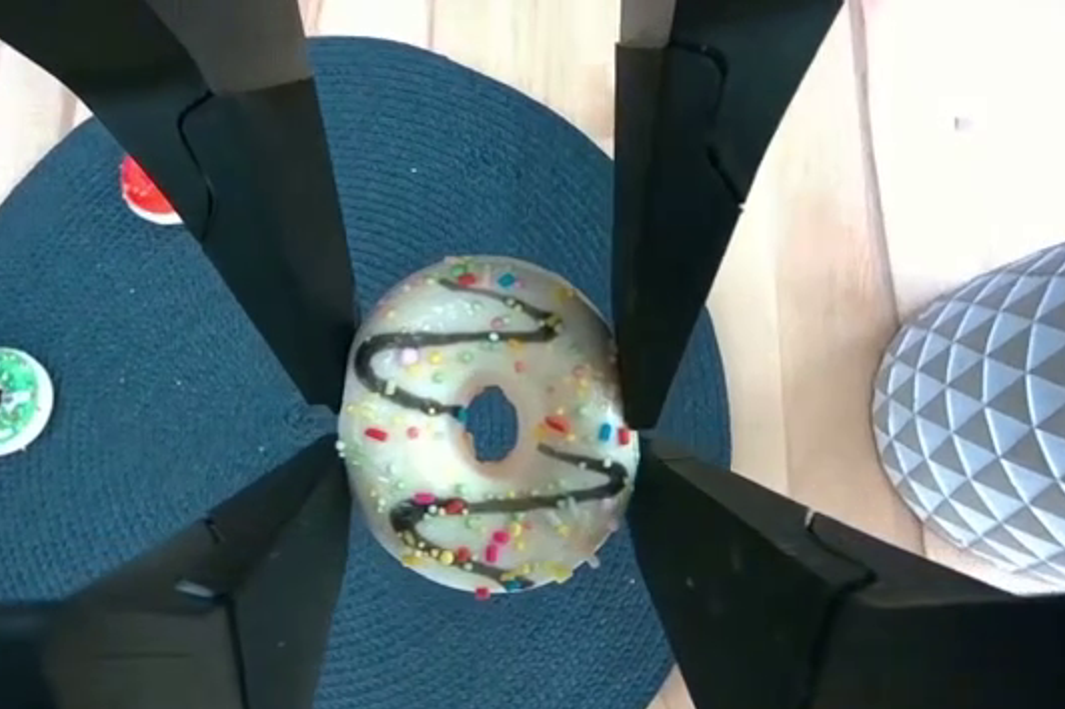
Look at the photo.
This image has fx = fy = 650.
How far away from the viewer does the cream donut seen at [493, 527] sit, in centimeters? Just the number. 8.8
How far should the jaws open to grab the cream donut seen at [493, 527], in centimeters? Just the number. 4.0
